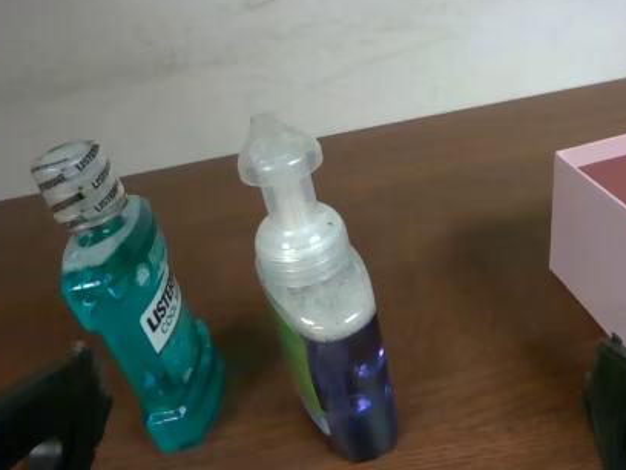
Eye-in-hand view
Lateral offset, tool tip to the mouthwash bottle at (121, 291)?
(A) 10.5 cm to the left
(B) 10.5 cm to the right
Answer:
(A) 10.5 cm to the left
By how much should the gripper move forward to bring its tips level with the mouthwash bottle at (121, 291)?
(A) 3.0 cm
(B) 11.6 cm
(C) 5.9 cm
(D) 22.7 cm
Answer:
(B) 11.6 cm
